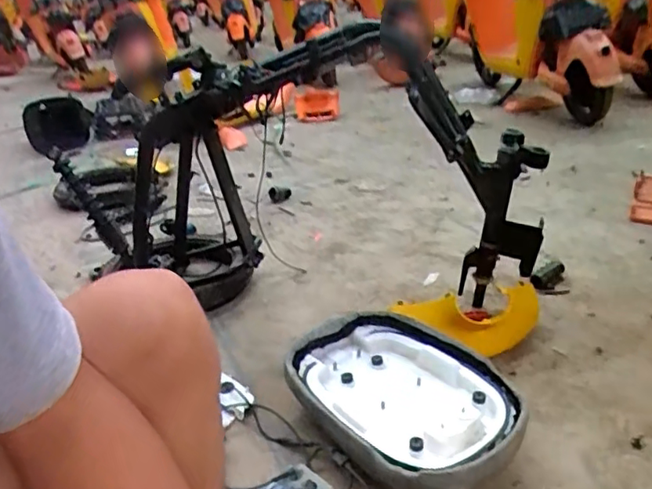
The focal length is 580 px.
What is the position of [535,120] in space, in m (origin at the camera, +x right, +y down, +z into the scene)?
(0.800, -0.474, 2.216)

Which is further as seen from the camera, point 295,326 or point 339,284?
point 339,284

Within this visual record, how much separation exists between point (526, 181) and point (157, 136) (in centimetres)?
103.0

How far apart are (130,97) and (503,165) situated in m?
2.089

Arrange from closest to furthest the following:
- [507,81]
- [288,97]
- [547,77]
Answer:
[547,77]
[507,81]
[288,97]

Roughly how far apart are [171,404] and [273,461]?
45.6 centimetres

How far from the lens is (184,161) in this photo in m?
1.317

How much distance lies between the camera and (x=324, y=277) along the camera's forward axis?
52.05 inches

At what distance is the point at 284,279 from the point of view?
1338 mm

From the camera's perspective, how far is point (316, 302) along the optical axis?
4.188 ft

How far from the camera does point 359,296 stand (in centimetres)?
127.5

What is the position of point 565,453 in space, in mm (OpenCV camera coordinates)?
(348, 304, 844)

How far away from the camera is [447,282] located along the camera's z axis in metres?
1.278

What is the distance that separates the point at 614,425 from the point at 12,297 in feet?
2.854

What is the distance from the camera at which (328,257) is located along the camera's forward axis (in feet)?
4.606

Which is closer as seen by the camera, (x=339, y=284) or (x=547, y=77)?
(x=339, y=284)

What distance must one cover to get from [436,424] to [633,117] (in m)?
1.668

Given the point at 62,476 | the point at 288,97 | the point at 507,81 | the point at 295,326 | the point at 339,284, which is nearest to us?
the point at 62,476

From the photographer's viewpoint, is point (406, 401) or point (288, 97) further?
point (288, 97)

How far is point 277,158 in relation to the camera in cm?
198.6

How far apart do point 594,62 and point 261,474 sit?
1372 millimetres

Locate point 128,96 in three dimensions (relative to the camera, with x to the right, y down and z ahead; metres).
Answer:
(-0.916, -0.684, 2.685)

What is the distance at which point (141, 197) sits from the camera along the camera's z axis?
3.864 feet
